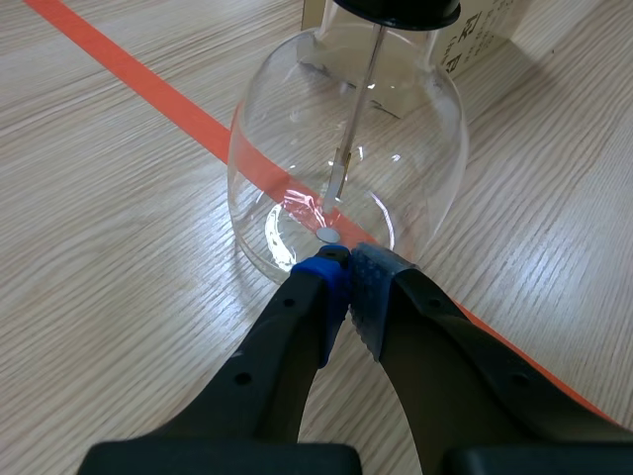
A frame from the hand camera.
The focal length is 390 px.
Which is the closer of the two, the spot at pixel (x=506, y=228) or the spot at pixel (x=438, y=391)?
Pretty sure it's the spot at pixel (x=438, y=391).
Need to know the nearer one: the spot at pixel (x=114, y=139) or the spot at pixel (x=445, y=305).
The spot at pixel (x=445, y=305), I think.
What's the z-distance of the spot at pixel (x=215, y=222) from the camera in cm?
Approximately 19.5cm.
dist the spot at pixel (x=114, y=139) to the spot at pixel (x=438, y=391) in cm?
Best guess: 21.4cm.
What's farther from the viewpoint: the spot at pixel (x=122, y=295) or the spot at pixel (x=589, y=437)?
The spot at pixel (x=122, y=295).
